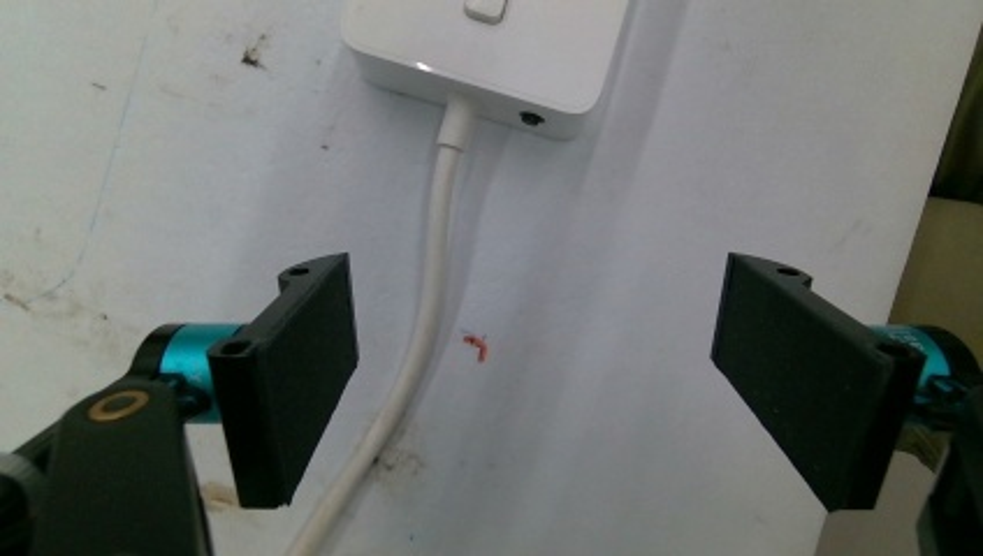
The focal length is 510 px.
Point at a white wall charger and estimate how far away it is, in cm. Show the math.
Position in the image: (518, 52)
Edges: (360, 69), (608, 69)
Apparent size = 608 - 360 = 248 px
Actual size ≈ 8.3 cm
Depth = focal length * actual size / apparent size = 510 * 8.3 / 248 = 17.1 cm
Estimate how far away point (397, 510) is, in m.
0.190
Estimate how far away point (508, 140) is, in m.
0.187
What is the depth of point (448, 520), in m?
0.190
